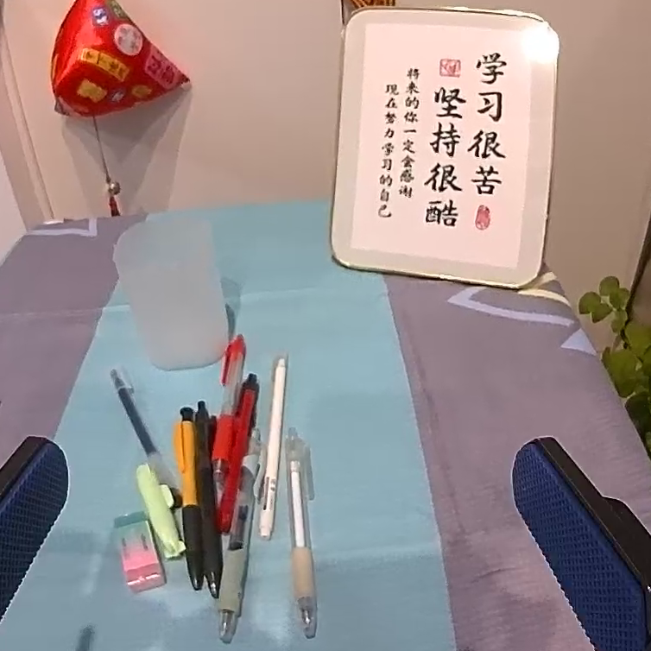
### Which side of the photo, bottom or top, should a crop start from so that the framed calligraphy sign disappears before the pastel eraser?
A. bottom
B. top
B. top

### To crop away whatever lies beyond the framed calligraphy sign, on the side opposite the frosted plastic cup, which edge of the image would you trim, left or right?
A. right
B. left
A. right

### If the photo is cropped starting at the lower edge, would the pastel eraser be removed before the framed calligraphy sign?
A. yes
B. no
A. yes

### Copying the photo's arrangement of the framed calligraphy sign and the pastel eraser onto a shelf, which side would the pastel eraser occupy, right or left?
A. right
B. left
B. left

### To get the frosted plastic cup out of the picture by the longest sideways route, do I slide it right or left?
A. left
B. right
B. right

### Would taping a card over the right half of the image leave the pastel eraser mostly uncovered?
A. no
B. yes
B. yes

